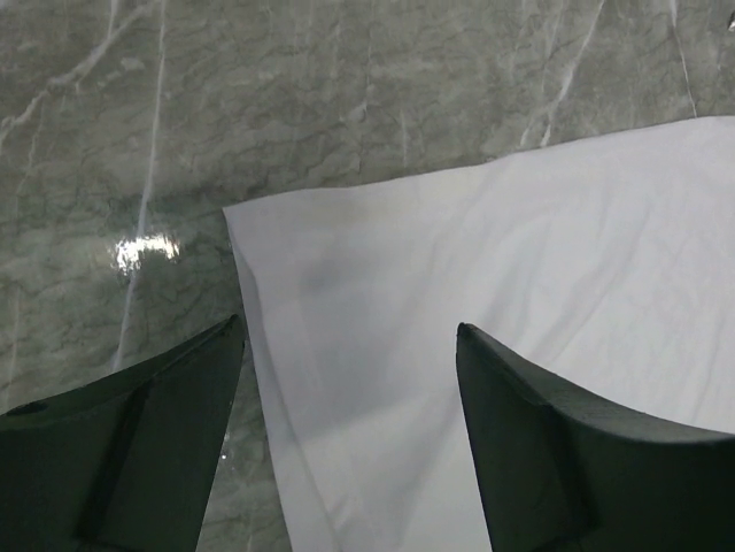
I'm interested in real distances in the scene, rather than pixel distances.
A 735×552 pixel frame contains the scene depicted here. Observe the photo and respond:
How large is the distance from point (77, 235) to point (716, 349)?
435mm

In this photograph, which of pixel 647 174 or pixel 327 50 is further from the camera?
pixel 647 174

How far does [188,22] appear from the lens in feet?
0.667

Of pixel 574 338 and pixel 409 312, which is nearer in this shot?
pixel 409 312

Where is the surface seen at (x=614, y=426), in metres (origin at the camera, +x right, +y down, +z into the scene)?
(0.039, 0.023, 0.069)

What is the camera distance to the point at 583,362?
302 millimetres

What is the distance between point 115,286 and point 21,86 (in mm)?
90

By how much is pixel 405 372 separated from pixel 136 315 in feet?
0.471

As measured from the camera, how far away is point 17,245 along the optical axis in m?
0.189

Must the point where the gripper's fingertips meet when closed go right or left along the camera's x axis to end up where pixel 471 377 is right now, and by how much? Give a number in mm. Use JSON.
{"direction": "right", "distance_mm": 37}

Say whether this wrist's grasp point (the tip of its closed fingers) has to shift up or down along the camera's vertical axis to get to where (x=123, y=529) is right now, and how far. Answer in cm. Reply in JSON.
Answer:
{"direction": "down", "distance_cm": 2.8}

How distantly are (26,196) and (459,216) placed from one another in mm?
211

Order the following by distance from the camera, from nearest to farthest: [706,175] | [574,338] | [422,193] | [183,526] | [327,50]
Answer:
[183,526] → [327,50] → [422,193] → [574,338] → [706,175]

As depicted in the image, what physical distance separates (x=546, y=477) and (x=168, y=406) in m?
0.076

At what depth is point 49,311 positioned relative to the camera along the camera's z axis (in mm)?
196

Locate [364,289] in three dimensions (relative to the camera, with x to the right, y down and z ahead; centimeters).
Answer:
(-0.1, 0.6, 24.4)

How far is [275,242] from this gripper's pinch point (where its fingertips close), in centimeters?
9.2

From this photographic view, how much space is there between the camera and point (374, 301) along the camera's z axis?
0.247 m

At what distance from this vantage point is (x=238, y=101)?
21.4 cm

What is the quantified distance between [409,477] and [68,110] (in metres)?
0.255

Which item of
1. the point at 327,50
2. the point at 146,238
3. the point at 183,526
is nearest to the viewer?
the point at 183,526

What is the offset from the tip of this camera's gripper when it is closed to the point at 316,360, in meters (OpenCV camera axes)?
(-0.020, 0.025, 0.089)

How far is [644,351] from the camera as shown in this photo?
0.321m

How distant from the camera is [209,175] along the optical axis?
213mm

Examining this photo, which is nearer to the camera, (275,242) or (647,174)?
(275,242)

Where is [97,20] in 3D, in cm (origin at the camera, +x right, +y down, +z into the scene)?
(-11.6, -11.1, 19.1)

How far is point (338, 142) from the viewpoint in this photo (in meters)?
0.232
